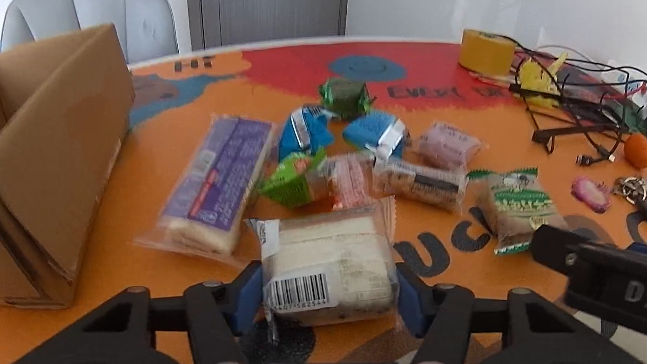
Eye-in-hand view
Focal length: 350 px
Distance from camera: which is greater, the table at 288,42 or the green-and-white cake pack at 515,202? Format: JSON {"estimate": "table"}
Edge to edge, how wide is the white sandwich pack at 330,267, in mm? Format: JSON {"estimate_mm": 52}
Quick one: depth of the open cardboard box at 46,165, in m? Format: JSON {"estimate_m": 0.126}
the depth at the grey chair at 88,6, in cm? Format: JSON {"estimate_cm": 62.1}
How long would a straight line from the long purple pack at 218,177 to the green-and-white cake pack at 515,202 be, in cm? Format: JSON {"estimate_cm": 18.0}
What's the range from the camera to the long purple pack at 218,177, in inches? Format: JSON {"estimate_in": 7.5}
